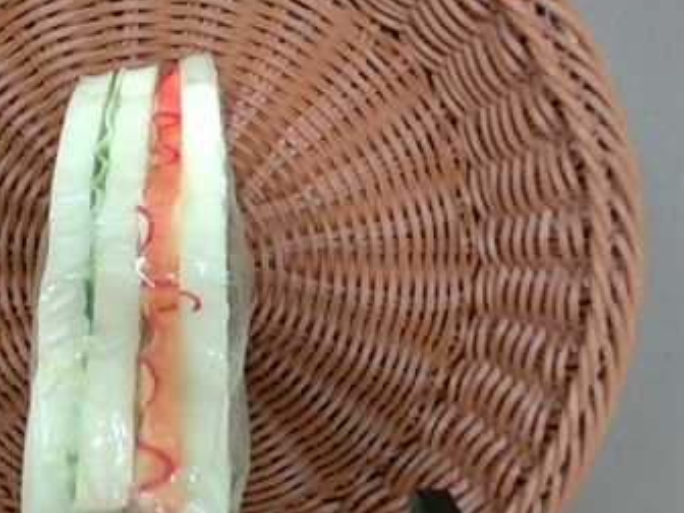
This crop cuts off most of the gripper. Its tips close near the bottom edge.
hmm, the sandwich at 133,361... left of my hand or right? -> left
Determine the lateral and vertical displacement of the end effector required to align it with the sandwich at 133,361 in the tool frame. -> 0.6 in left, then 0.8 in up
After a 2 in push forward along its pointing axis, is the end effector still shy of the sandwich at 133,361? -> nope
